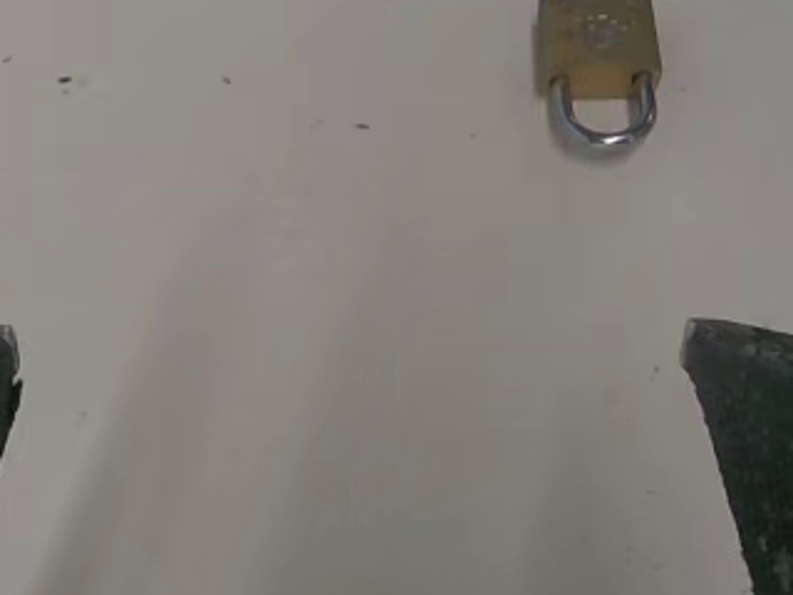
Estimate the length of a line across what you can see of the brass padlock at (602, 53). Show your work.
Physical size ≈ 2.3 cm
Opposite edges: (538, 53), (657, 53)
Size in the image = 657 − 538 = 119 px
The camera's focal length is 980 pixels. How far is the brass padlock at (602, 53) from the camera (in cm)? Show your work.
Depth = focal length × physical size / size in the image = 980 × 2.3 / 119 = 18.9 cm
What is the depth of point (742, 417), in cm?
9.1
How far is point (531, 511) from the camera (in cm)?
15.4
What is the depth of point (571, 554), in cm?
14.7
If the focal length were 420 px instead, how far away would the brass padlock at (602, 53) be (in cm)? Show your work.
Depth = focal length × physical size / size in the image = 420 × 2.3 / 119 = 8.1 cm
